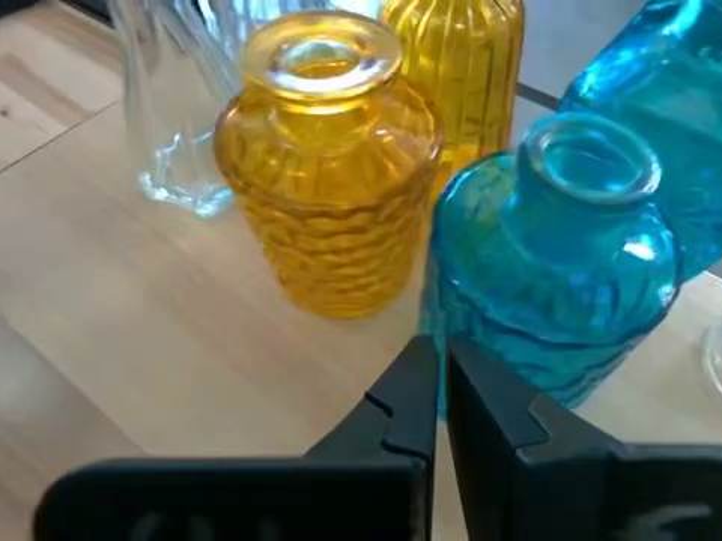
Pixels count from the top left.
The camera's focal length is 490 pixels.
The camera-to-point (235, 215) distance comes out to 9.3 inches.
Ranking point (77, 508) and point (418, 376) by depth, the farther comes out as point (418, 376).
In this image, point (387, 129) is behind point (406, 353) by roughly 2.1 inches.
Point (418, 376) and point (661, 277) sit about 2.6 inches from each other.
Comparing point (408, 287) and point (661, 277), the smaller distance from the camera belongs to point (661, 277).
